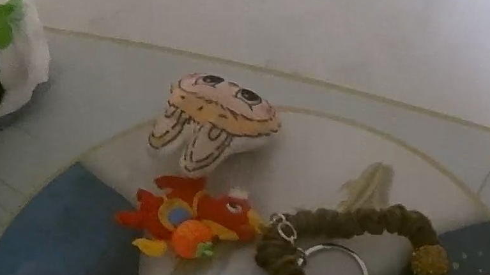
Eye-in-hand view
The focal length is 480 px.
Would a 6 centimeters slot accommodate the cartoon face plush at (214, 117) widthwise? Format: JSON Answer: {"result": true}
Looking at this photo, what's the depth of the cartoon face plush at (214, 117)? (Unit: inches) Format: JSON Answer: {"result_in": 8}
